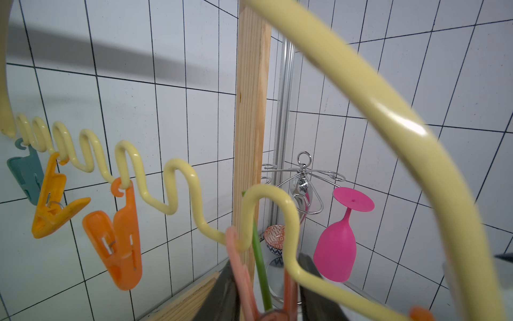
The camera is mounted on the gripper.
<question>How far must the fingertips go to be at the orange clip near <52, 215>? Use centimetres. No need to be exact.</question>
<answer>around 18 centimetres</answer>
